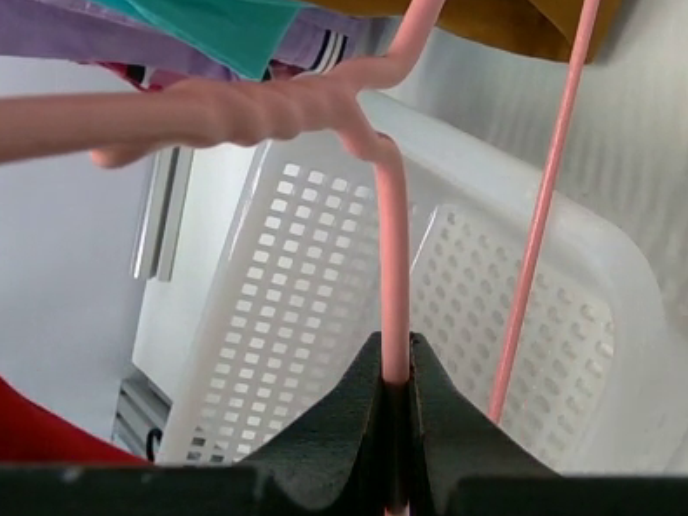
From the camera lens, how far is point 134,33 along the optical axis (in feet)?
1.381

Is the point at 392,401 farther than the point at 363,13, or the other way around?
the point at 363,13

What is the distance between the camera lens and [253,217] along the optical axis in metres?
0.376

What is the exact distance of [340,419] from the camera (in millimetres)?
96

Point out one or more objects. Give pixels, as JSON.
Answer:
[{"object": "pink hanger", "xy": [260, 112]}]

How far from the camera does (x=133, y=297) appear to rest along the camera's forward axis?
892 mm

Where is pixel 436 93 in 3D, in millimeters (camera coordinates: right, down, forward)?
(59, -104, 428)

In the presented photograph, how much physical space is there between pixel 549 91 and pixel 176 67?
0.819 ft

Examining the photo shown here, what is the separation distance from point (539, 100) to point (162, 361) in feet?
1.870

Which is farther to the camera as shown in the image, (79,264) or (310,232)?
(79,264)

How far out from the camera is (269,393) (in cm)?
41.5

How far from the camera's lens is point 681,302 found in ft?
0.847

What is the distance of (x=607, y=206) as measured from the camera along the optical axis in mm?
297

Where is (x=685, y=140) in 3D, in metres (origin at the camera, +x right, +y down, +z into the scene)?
(0.143, -0.049, 0.273)

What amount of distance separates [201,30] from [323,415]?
283 mm

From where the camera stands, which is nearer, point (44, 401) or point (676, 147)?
point (676, 147)

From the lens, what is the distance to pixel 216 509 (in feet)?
0.112

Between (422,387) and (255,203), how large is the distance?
27.7cm
